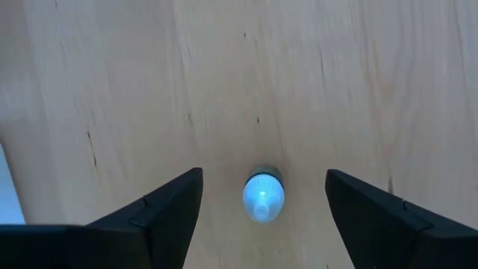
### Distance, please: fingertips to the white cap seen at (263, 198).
0.016 m

